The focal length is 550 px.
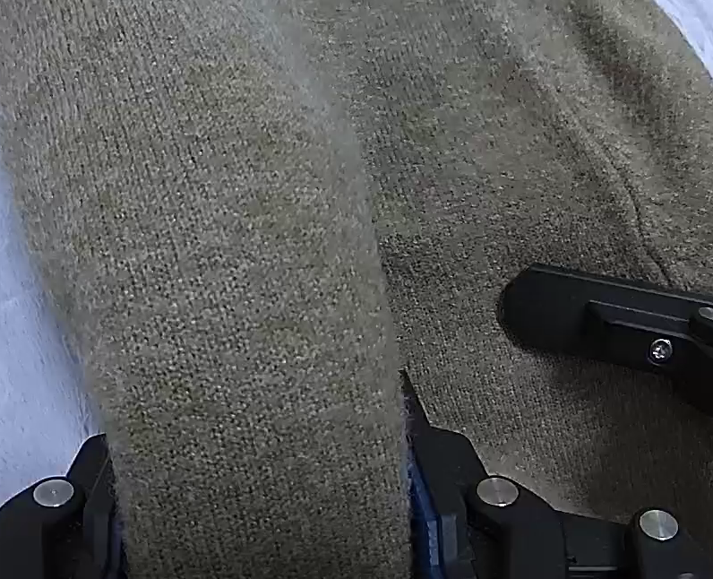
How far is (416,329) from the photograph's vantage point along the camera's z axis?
12.8 centimetres

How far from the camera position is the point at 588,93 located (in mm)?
132

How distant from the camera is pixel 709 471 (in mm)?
103

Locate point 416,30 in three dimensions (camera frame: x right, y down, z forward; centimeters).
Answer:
(1.9, -7.3, 14.5)

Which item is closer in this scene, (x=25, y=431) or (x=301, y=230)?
(x=301, y=230)

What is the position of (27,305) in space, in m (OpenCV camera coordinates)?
(-0.090, 0.006, 0.133)

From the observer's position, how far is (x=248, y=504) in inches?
2.83

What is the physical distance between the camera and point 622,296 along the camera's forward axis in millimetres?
111

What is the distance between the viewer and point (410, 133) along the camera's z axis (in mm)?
135

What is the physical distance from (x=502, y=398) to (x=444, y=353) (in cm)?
1.8

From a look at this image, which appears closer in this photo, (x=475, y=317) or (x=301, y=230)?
(x=301, y=230)

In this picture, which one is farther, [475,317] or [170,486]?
[475,317]

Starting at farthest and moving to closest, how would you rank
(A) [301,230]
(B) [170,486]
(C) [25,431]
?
(C) [25,431], (A) [301,230], (B) [170,486]

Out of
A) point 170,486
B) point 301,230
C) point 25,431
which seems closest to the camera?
point 170,486

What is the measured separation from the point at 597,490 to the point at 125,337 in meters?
0.113

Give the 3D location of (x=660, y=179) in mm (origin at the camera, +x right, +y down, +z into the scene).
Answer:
(76, -25, 121)

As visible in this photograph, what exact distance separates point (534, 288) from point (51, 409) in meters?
0.124

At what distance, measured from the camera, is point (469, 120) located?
0.439ft

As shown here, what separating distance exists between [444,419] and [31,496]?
86 millimetres

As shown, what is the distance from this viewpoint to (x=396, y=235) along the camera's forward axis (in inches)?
5.11

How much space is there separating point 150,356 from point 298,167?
0.043 m

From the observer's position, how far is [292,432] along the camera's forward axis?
77mm

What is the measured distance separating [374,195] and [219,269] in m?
0.060
